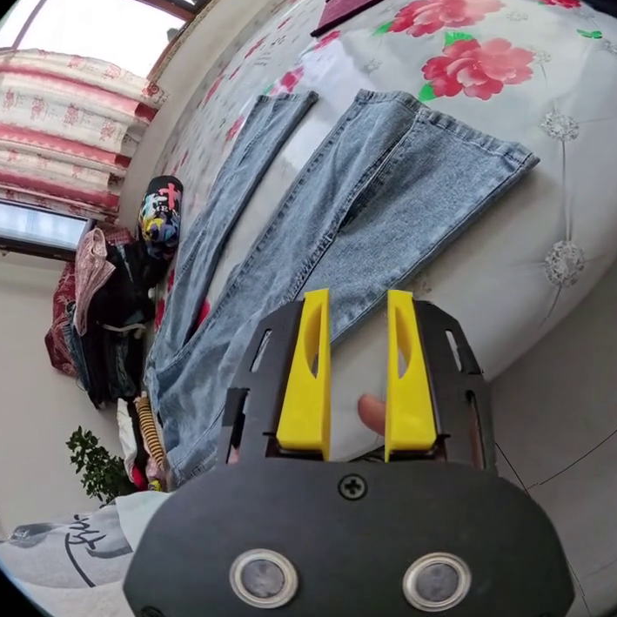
Q: What is the Euclidean distance between point <401, 129> and point <553, 231> in millimeters? A rough figure will do. Write numbers in words.
A: One hundred eighty-four millimetres.
Q: Of point <553, 231> and point <424, 431>, which sits deeper in the scene?
A: Point <553, 231>.
Q: Is point <465, 192> at a shallower depth than point <401, 129>? (Y/N)
A: Y.
Q: From this vantage point, how far off is point <417, 121> in millimeters? A rough figure will do. Write numbers in words.
A: One hundred ninety-four millimetres.
Q: Let me know the depth of point <341, 144>. (Unit: millimeters) A rough figure will do. Write numbers in words.
A: Two hundred fifty-eight millimetres.
Q: Give the depth of point <186, 130> relative to the camera. (Unit: millimeters) A rough figure will do. Write numbers in words.
A: One thousand two hundred thirty-seven millimetres.
